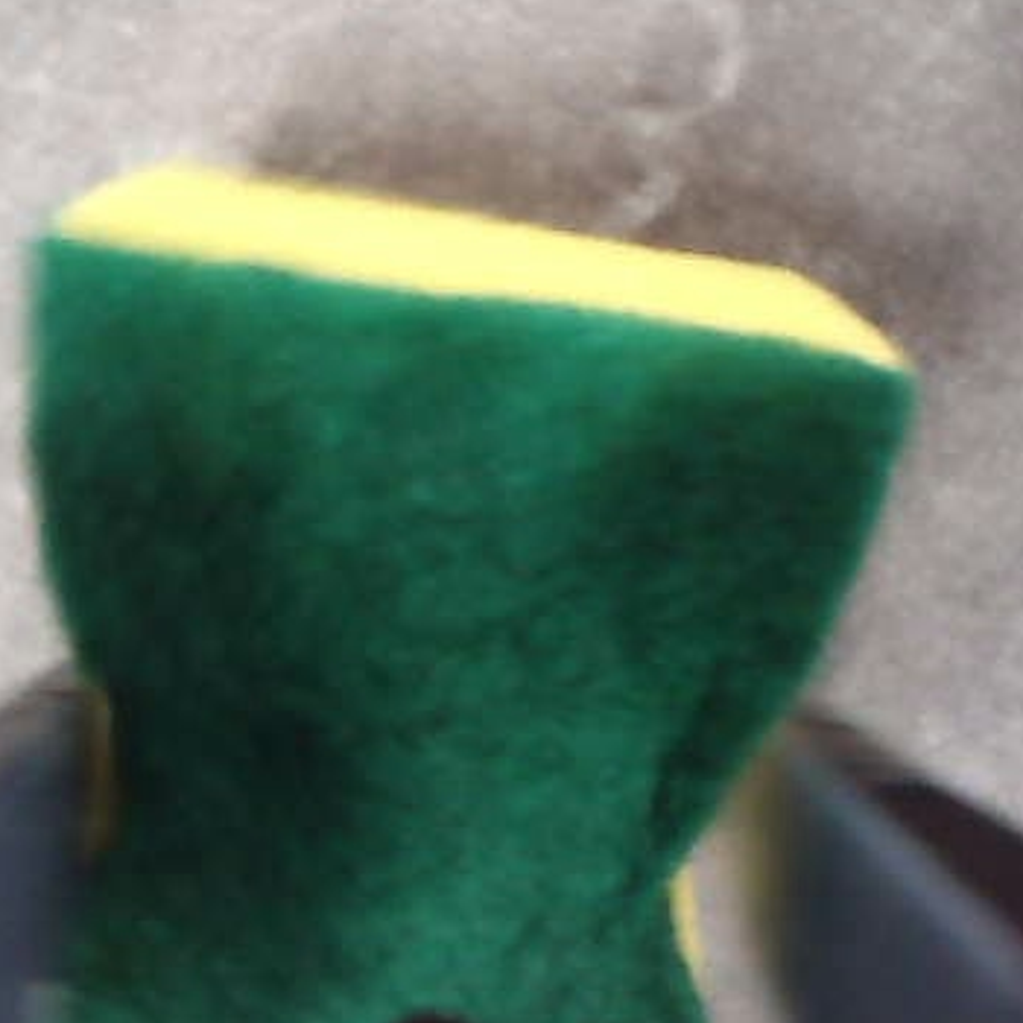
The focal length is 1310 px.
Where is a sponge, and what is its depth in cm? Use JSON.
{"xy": [457, 524], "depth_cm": 10.3}
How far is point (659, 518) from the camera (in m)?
0.103
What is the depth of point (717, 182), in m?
0.128
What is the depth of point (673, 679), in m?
0.107
